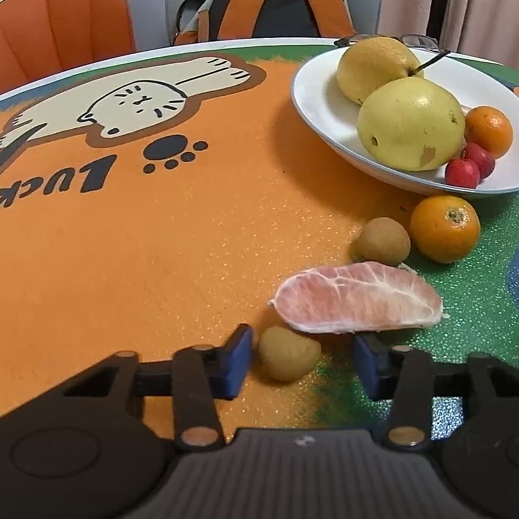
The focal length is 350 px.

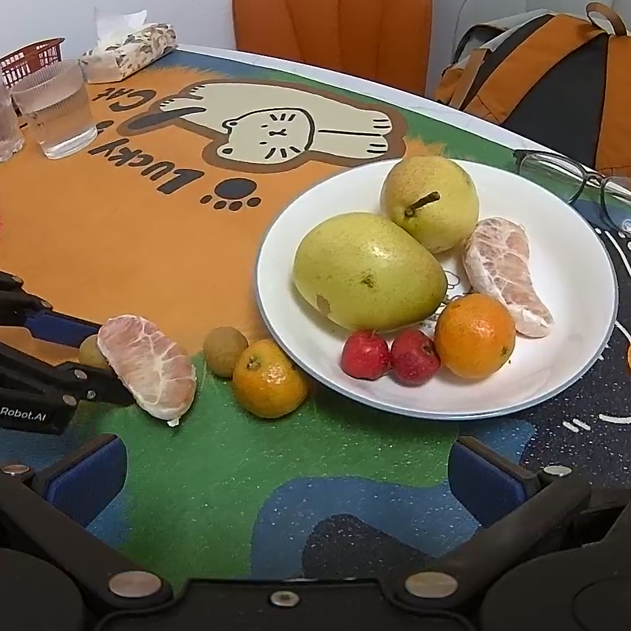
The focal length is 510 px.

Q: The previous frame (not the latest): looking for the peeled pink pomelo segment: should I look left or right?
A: right
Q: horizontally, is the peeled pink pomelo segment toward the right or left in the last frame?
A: left
